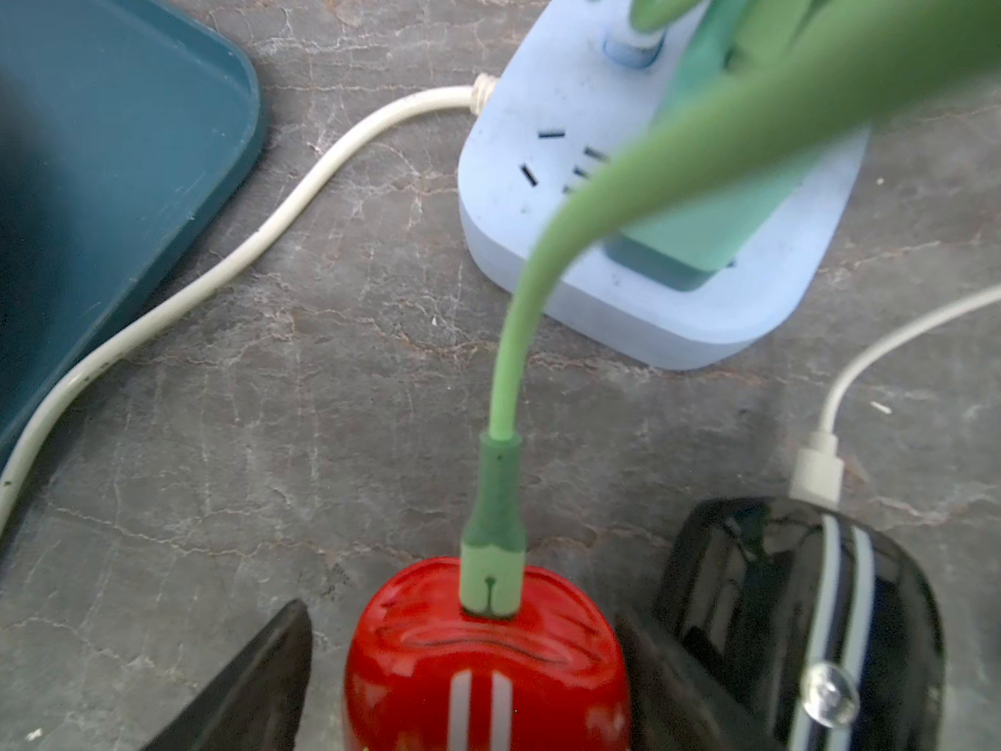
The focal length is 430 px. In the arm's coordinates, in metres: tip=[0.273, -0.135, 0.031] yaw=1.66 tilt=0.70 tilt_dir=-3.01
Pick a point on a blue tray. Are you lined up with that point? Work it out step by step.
Blue tray: at (109, 102)
Going straight down, the gripper lands at: (464, 615)
Error right in the image ≈ -0.139 m
Error up in the image ≈ 0.163 m
Image right, in the arm's axes = (cos(yaw), sin(yaw)) = (cos(1.66), sin(1.66)) = (-0.089, 0.996)
Image up, in the arm's axes = (-sin(yaw), cos(yaw)) = (-0.996, -0.089)
Move = error right × image right + error up × image up = -0.139 × (-0.089, 0.996) + 0.163 × (-0.996, -0.089) = (-0.150, -0.153) m
Target = tip + move = (0.273, -0.135) + (-0.150, -0.153) = (0.123, -0.288) m
Length of the move = √((-0.150)² + (-0.153)²) = 0.214 m
Lined up (within 0.02 m)? 0.214 ≥ 0.02, so no
